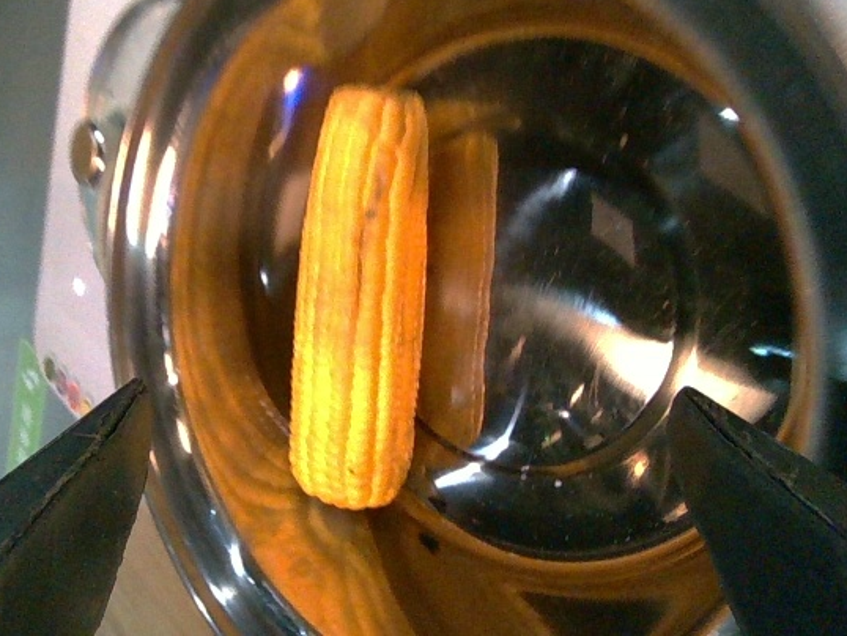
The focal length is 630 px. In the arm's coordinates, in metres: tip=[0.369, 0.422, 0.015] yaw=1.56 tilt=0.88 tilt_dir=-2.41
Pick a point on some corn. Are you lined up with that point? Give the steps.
Corn: pixel (361, 293)
Where the gripper would land if it went straight down: (644, 363)
Gap right in the picture ≈ -0.078 m
Gap up in the picture ≈ 0.022 m
Picture right, in the arm's axes = (cos(yaw), sin(yaw)) = (cos(1.56), sin(1.56)) = (0.011, 1.000)
Picture up, in the arm's axes = (-sin(yaw), cos(yaw)) = (-1.000, 0.011)
Move = gap right × picture right + gap up × picture up = -0.078 × (0.011, 1.000) + 0.022 × (-1.000, 0.011) = (-0.023, -0.078) m
New position = tip + move = (0.369, 0.422) + (-0.023, -0.078) = (0.346, 0.344) m
Length of the move = √((-0.023)² + (-0.078)²) = 0.081 m
Lined up (within 0.02 m)? 0.081 ≥ 0.02, so no
